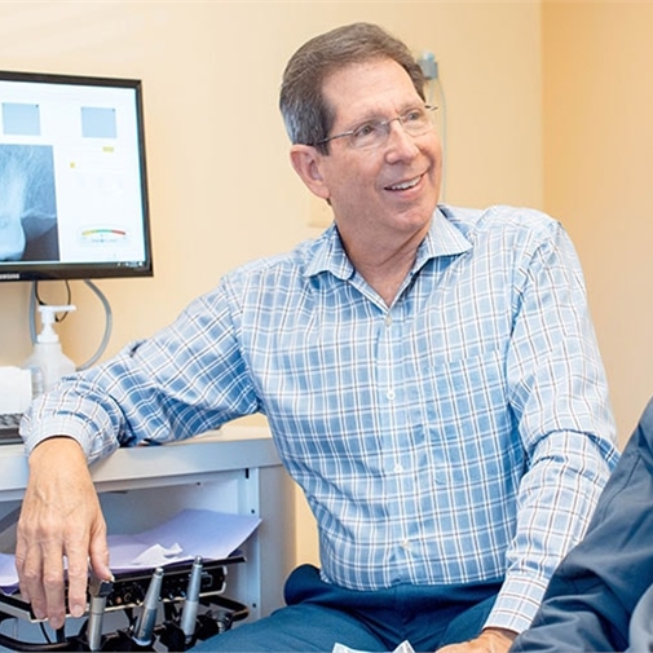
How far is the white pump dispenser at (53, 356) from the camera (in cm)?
207.2
